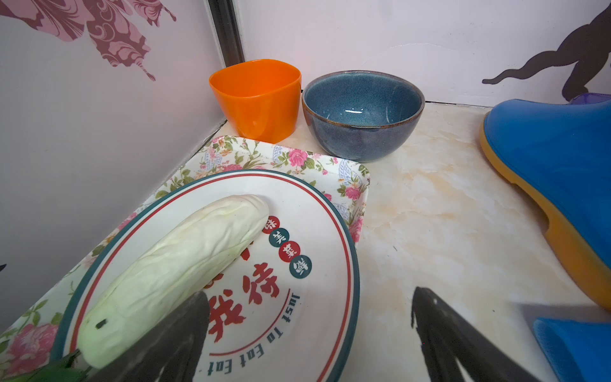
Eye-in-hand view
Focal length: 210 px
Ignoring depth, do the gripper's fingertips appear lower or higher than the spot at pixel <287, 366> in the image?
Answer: In the image, the gripper's fingertips appear higher than the spot at pixel <287, 366>.
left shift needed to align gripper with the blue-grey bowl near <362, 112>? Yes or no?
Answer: No
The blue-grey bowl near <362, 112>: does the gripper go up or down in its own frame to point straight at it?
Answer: It's up in the gripper's frame.
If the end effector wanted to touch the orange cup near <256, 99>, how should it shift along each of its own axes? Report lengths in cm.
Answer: Go 5.7 cm to the left, 5.9 cm up and 19.0 cm forward.
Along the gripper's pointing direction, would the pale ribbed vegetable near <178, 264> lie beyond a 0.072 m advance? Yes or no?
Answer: No
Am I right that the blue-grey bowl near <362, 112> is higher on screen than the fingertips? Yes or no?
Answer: Yes.
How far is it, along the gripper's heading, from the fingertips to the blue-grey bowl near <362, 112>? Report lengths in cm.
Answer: 24.6 cm in the pointing direction.
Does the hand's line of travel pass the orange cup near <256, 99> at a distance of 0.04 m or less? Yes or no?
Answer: No
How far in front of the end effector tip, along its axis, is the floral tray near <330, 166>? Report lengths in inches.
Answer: That'd be 6.7 in.
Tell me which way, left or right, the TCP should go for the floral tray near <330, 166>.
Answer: Right for the floral tray near <330, 166>.
